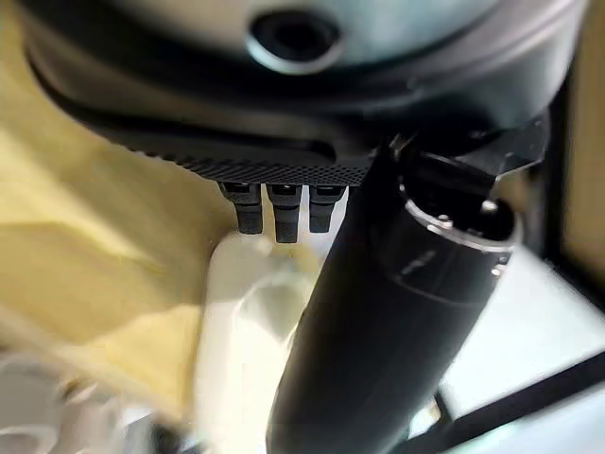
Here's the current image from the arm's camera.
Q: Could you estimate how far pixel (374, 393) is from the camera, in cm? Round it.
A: 7 cm
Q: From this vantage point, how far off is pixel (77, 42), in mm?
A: 40 mm
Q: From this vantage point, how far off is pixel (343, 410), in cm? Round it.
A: 7 cm
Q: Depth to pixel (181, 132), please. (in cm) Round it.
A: 5 cm
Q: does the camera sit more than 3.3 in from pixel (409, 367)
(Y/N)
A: N
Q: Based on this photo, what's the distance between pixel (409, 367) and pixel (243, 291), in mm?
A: 194 mm
